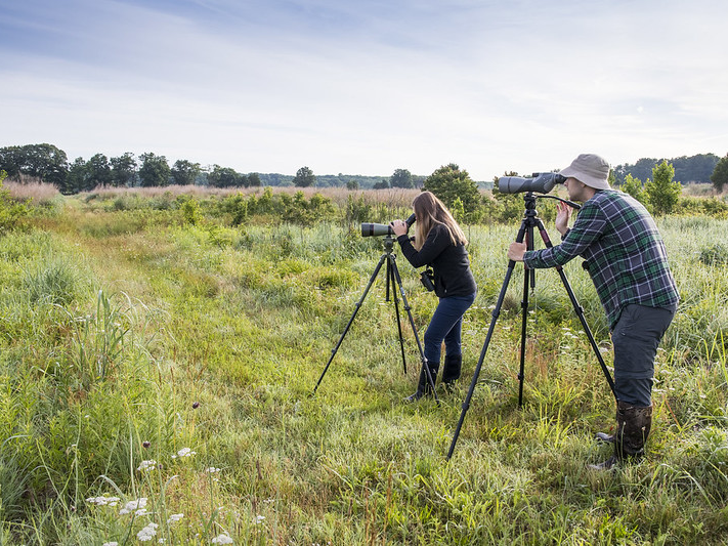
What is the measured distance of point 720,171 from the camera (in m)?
39.3

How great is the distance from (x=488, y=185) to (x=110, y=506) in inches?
2381

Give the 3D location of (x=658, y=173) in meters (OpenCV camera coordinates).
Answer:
(11.14, -3.75, 15.72)

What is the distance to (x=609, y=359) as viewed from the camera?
4.08 meters

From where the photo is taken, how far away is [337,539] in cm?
229

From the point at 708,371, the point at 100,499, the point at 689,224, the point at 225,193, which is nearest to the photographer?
the point at 100,499

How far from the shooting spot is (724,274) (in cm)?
570

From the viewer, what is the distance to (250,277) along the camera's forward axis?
8013 mm

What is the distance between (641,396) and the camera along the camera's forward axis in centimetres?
267

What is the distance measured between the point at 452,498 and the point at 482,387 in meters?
1.54

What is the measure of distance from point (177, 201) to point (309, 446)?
25.8m

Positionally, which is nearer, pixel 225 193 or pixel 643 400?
pixel 643 400

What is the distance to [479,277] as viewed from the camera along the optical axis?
705 centimetres

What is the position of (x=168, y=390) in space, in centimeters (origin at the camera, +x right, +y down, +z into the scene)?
(-161, 97, 343)

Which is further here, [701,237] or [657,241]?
[701,237]

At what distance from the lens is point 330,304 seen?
6564mm

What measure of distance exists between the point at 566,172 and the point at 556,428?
189 centimetres

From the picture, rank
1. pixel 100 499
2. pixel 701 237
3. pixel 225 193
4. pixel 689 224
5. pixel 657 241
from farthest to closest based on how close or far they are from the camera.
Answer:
1. pixel 225 193
2. pixel 689 224
3. pixel 701 237
4. pixel 657 241
5. pixel 100 499

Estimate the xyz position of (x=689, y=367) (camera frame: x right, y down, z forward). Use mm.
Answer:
(3043, 881, 3886)

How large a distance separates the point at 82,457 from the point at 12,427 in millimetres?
580

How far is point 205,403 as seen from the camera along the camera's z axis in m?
3.80

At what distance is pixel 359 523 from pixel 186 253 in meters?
9.07

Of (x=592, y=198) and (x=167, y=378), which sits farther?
(x=167, y=378)
